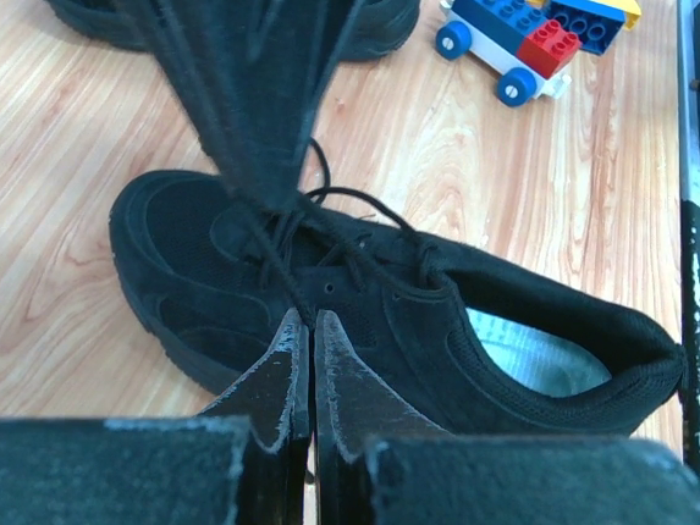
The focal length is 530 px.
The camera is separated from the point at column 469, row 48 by 42 centimetres.
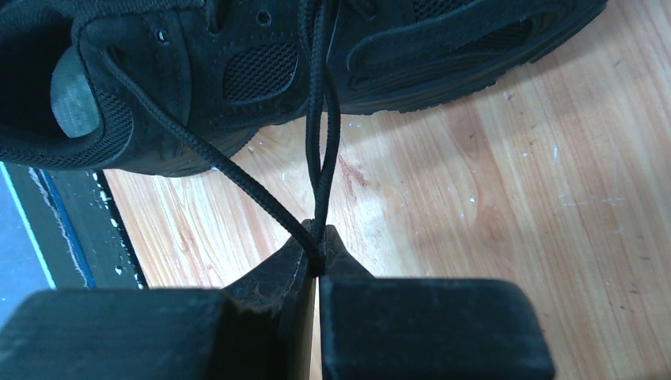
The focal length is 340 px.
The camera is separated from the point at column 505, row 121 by 15 centimetres.
